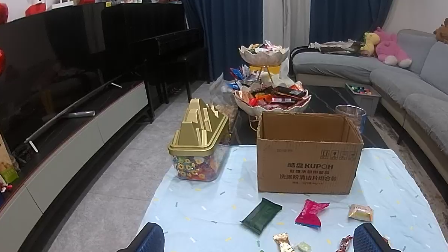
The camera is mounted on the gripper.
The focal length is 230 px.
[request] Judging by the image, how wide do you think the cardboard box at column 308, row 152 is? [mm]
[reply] 229 millimeters.
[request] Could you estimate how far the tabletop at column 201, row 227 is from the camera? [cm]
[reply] 47.3 centimeters.
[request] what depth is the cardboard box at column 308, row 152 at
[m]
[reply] 0.480 meters.
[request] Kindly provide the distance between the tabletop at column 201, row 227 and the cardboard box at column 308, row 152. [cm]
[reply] 27.9 centimeters.
